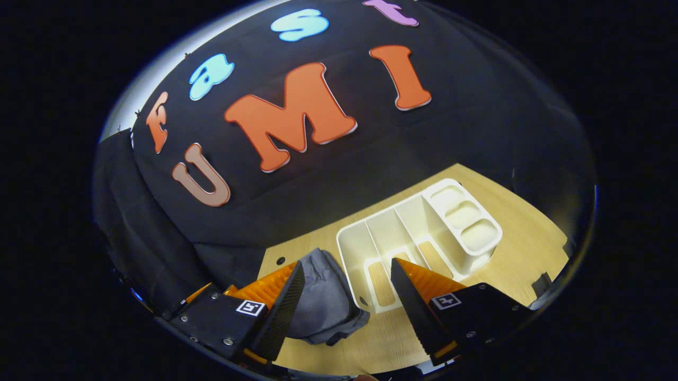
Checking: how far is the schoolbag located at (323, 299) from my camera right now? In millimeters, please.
425 mm
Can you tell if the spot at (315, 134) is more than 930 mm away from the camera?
no
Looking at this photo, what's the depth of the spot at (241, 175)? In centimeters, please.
54 cm
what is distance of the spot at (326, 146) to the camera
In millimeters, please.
519 mm
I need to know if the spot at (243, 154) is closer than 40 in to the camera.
yes
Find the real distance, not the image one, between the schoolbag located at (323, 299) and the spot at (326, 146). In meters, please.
0.54 m
